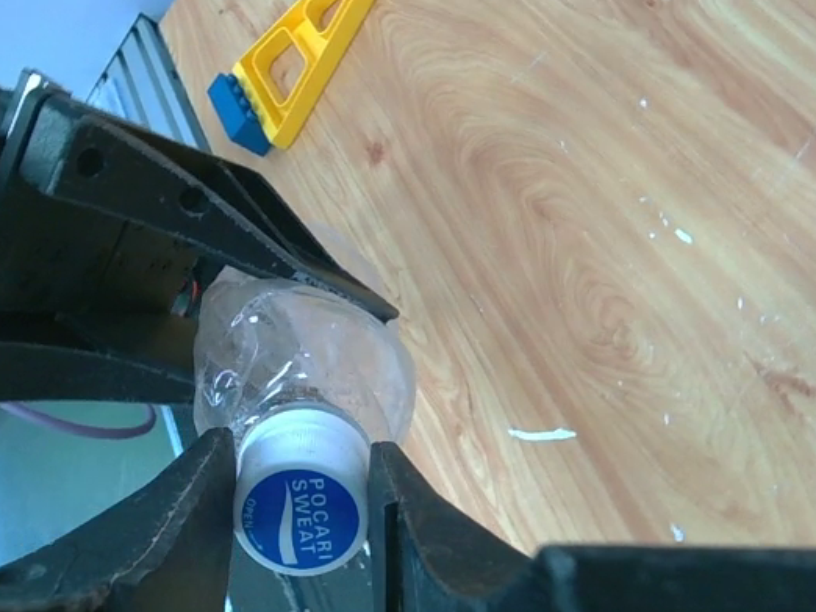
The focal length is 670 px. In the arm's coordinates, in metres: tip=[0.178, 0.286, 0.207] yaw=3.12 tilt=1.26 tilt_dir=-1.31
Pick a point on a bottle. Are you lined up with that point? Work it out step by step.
Bottle: at (300, 363)
Where the gripper would land if it went straight down: (302, 448)
Offset right in the picture ≈ -0.011 m
Offset up in the picture ≈ 0.023 m
Picture right, in the arm's axes = (cos(yaw), sin(yaw)) = (cos(3.12), sin(3.12)) = (-1.000, 0.022)
Picture up, in the arm's axes = (-sin(yaw), cos(yaw)) = (-0.022, -1.000)
Move = offset right × picture right + offset up × picture up = -0.011 × (-1.000, 0.022) + 0.023 × (-0.022, -1.000) = (0.010, -0.023) m
Goal = tip + move = (0.178, 0.286) + (0.010, -0.023) = (0.188, 0.263) m
Length of the move = √(0.010² + (-0.023)²) = 0.025 m
Lined up (within 0.02 m)? 0.025 ≥ 0.02, so no
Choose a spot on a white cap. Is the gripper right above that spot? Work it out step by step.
White cap: at (300, 487)
Where the gripper would land if it went straight down: (302, 448)
Offset right in the picture ≈ 0.006 m
Offset up in the picture ≈ -0.010 m
Picture right, in the arm's axes = (cos(yaw), sin(yaw)) = (cos(3.12), sin(3.12)) = (-1.000, 0.022)
Picture up, in the arm's axes = (-sin(yaw), cos(yaw)) = (-0.022, -1.000)
Move = offset right × picture right + offset up × picture up = 0.006 × (-1.000, 0.022) + (-0.010) × (-0.022, -1.000) = (-0.006, 0.010) m
Goal = tip + move = (0.178, 0.286) + (-0.006, 0.010) = (0.172, 0.296) m
Length of the move = √((-0.006)² + 0.010²) = 0.012 m
Lined up (within 0.02 m)? 0.012 < 0.02, so yes
